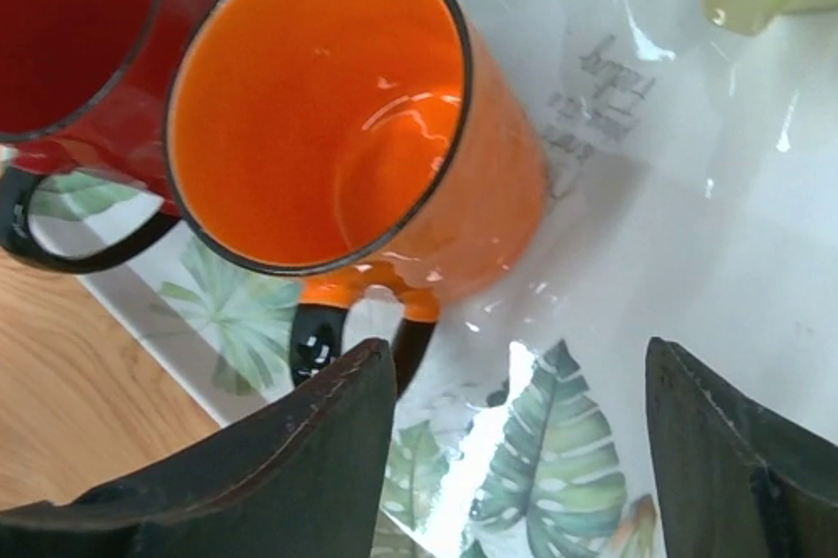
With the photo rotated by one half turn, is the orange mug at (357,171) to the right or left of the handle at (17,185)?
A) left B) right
A)
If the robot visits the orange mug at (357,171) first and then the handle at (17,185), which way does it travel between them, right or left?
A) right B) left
B)
